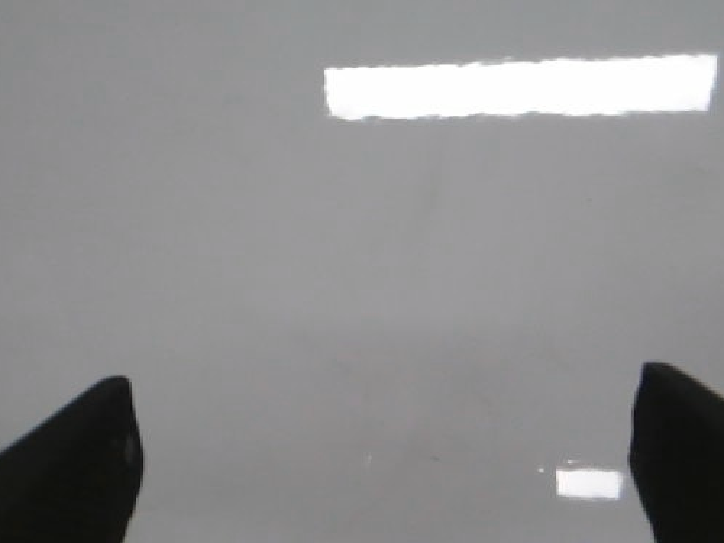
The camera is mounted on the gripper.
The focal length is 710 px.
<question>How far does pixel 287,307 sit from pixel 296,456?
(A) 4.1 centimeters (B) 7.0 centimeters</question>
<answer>(B)</answer>
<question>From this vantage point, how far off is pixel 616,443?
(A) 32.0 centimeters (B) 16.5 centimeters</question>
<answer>(A)</answer>
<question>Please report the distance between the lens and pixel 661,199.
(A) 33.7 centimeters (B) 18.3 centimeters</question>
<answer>(A)</answer>
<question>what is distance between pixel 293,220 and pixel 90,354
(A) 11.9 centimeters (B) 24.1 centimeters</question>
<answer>(A)</answer>
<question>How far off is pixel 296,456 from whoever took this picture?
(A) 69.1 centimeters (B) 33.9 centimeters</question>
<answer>(B)</answer>
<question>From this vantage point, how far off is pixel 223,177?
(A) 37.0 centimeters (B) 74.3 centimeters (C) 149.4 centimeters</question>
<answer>(A)</answer>
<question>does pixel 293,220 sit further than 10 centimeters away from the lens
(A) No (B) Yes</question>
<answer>(B)</answer>
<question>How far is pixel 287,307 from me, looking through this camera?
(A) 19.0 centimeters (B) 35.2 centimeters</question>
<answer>(B)</answer>
